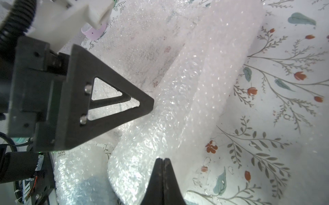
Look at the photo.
### How far apart are the jaw tips and the bubble wrap located at (x=195, y=84) in centimeters? Answer in a sentence.
The bubble wrap located at (x=195, y=84) is located 8.1 cm from the end effector's fingertips.

